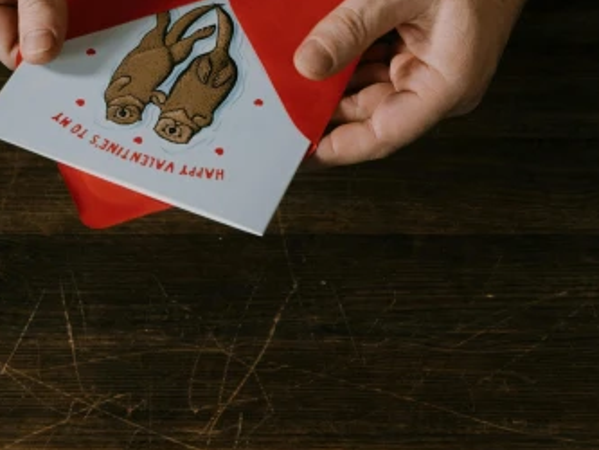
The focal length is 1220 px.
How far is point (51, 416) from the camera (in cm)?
57.0
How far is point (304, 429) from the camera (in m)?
0.573
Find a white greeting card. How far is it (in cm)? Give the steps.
Position in the image: (160, 114)
Endpoints: (9, 81), (308, 143)
Apparent span = sqrt((308 - 9)**2 + (143 - 81)**2) = 305 px
Real span ~ 14.3 cm
Distance from the camera = focal length * real span / apparent span = 1220 * 14.3 / 305 = 57.2 cm
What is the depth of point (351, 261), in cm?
59.3
